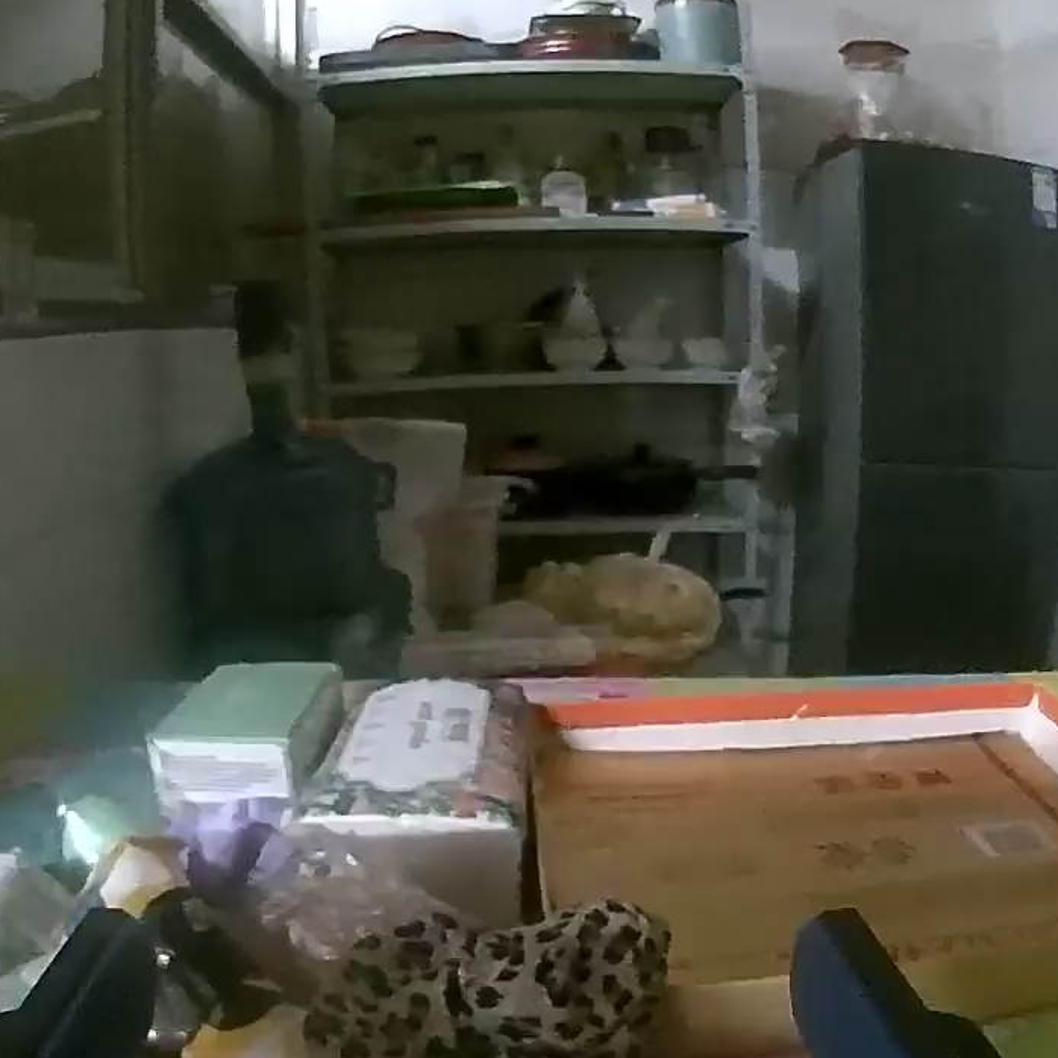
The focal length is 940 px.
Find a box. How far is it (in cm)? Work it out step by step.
Position in the image: (250, 732)
Opposite edges: (147, 741), (337, 725)
Size in pixels = sqrt((337 - 147)^2 + (741 - 725)^2) = 191 px
Physical size: about 8.3 cm
Depth = focal length * physical size / size in pixels = 940 * 8.3 / 191 = 40.8 cm
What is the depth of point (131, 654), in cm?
100.9
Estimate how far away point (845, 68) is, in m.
2.03
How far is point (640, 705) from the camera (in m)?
0.47
